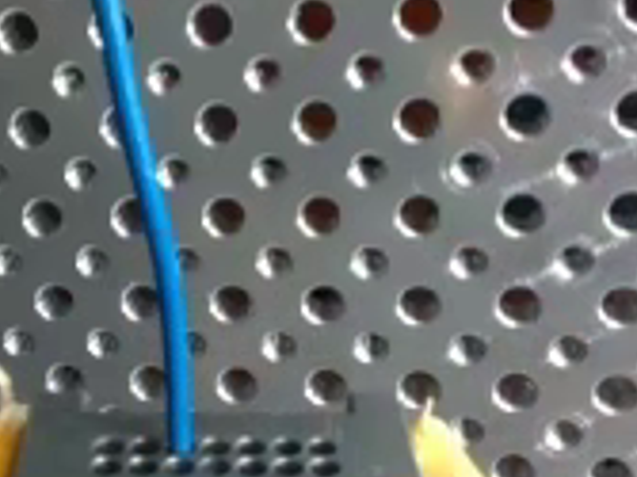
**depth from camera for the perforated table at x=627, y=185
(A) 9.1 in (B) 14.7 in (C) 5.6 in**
(A)

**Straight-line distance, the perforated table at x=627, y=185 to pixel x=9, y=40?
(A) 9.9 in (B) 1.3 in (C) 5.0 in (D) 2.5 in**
(C)

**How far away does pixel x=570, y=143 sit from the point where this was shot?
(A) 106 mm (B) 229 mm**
(B)

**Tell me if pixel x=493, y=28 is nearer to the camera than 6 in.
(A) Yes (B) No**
(B)

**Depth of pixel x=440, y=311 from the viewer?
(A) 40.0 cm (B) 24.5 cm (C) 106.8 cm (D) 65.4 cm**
(B)

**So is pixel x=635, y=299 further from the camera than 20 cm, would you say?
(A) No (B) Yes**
(B)

